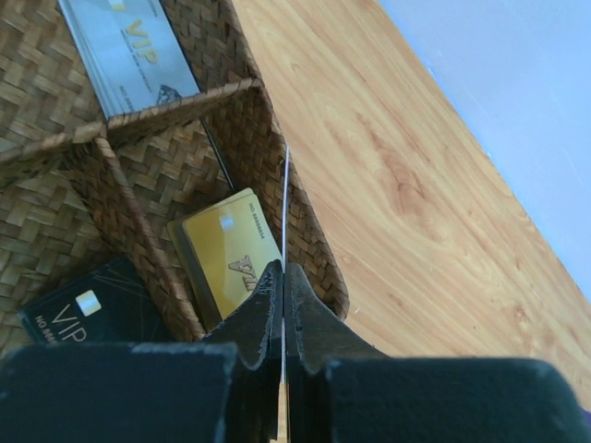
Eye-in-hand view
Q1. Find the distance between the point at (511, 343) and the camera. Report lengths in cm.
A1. 55.4 cm

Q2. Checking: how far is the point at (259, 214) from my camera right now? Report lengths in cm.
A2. 26.4 cm

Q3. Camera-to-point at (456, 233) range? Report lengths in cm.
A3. 48.4 cm

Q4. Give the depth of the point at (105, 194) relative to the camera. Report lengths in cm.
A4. 19.1 cm

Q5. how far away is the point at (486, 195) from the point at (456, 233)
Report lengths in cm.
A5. 9.6 cm

